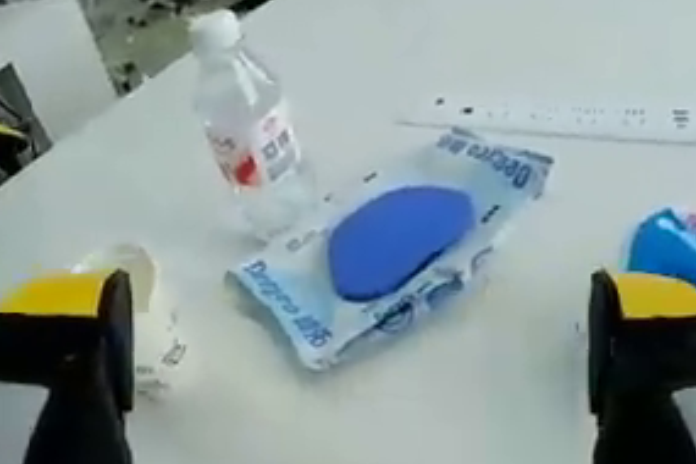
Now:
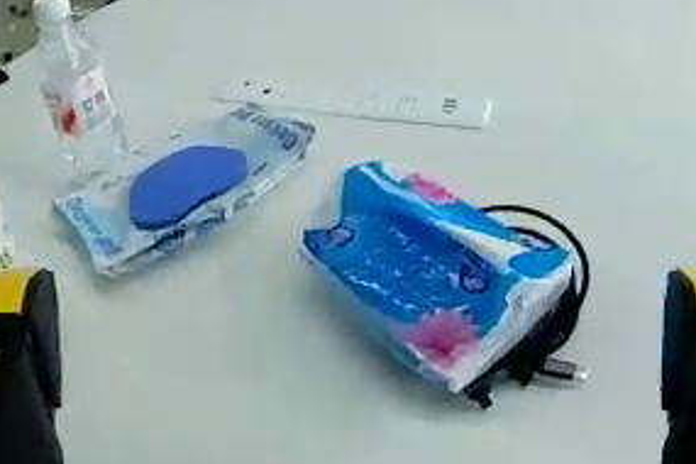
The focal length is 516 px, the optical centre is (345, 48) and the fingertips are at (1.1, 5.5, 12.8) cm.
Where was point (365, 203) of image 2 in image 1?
[663, 263]
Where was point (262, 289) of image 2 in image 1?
[520, 367]
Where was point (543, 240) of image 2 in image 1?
out of view
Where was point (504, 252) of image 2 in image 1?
out of view
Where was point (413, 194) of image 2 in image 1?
out of view
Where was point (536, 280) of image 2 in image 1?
out of view
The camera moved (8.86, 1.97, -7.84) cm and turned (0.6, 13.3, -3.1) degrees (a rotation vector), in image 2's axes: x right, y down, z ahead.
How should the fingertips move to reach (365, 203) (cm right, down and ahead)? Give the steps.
Same point in image 1: (663, 263)
Lens distortion: too large to triangulate
Depth ≈ 30.8 cm
Right of the camera ≈ 1.2 cm
Down from the camera ≈ 9.6 cm
Offset = (right, down, depth) − fingertips = (1.2, 9.6, 30.8) − (1.1, 5.5, 12.8) = (0.1, 4.1, 18.0) cm
Is that point where the fingertips would close? no
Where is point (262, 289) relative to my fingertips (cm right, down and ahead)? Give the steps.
Same point in image 1: (520, 367)
Lens distortion: too large to triangulate
Depth ≈ 32.6 cm
Right of the camera ≈ -5.8 cm
Down from the camera ≈ 16.7 cm
Offset = (right, down, depth) − fingertips = (-5.8, 16.7, 32.6) − (1.1, 5.5, 12.8) = (-6.9, 11.2, 19.8) cm
Is that point where the fingertips would close? no
